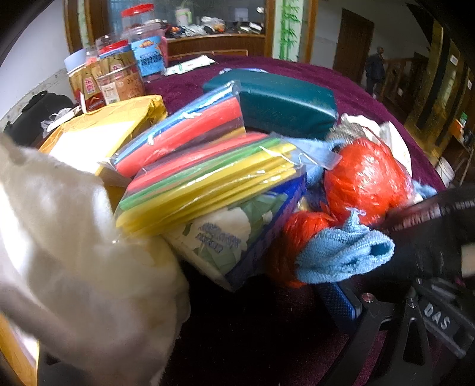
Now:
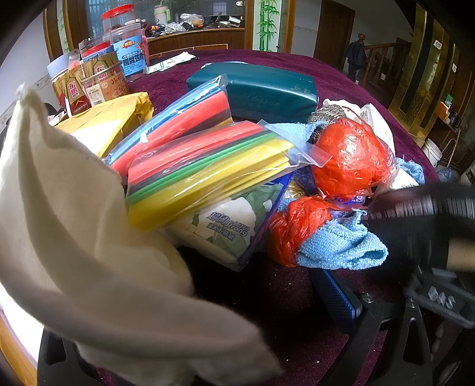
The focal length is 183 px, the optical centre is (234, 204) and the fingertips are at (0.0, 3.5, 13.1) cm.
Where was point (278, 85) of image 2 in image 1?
[296, 97]
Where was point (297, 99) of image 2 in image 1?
[315, 114]
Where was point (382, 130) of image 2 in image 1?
[400, 151]
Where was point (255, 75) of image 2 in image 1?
[273, 85]
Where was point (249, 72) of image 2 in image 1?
[267, 81]
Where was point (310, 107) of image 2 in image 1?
[328, 123]
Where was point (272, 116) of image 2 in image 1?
[289, 130]
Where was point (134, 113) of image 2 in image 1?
[146, 117]
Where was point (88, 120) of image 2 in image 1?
[101, 119]
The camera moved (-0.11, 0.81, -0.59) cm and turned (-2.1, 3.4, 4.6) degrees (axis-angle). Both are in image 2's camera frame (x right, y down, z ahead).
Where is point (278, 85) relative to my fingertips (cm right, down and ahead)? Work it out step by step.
Same point in image 1: (296, 97)
Lens distortion: too large to triangulate
Depth ≈ 15.6 cm
Right of the camera ≈ 4.5 cm
Down from the camera ≈ -12.4 cm
From the fingertips = (right, down, depth) - fingertips = (4.5, -12.4, 15.6) - (0.0, 3.5, 13.1) = (4.5, -15.9, 2.5) cm
Between the fingers? no
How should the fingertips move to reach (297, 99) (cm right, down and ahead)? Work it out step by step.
Same point in image 1: (315, 114)
Lens distortion: too large to triangulate
Depth ≈ 15.5 cm
Right of the camera ≈ 6.3 cm
Down from the camera ≈ -10.6 cm
From the fingertips = (right, down, depth) - fingertips = (6.3, -10.6, 15.5) - (0.0, 3.5, 13.1) = (6.3, -14.1, 2.4) cm
Between the fingers? no
